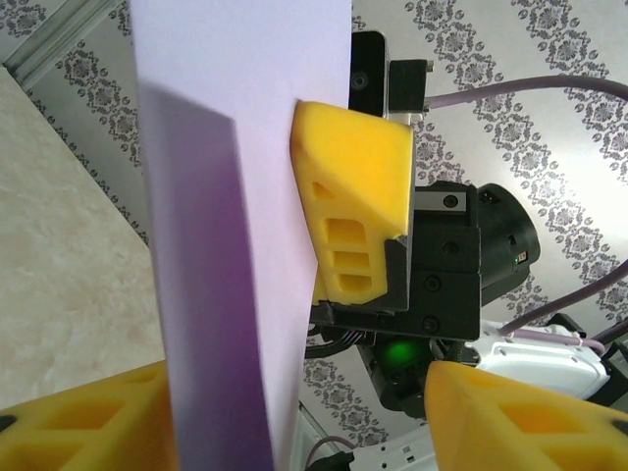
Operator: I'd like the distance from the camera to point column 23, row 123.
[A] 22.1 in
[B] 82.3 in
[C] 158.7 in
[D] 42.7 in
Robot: [A] 22.1 in
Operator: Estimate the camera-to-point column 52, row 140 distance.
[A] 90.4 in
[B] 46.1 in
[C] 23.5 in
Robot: [C] 23.5 in
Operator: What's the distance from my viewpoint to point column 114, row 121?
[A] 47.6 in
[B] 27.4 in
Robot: [B] 27.4 in
